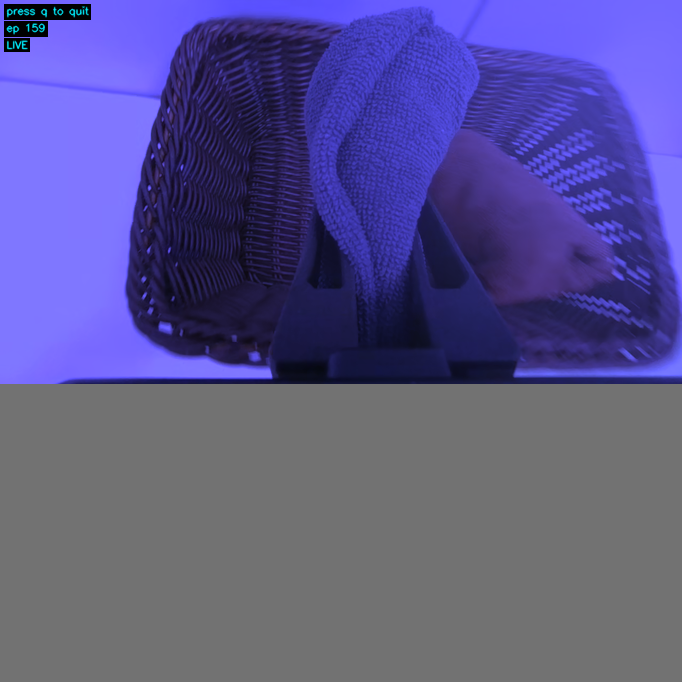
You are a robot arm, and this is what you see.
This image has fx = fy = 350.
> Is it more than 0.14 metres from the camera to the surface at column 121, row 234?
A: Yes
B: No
A
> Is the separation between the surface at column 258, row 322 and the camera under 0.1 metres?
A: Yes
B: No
B
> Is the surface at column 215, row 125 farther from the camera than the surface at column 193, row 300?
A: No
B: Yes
B
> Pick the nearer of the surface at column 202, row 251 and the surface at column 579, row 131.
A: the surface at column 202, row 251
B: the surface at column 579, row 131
A
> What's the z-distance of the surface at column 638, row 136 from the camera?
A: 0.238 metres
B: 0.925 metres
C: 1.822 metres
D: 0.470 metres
A
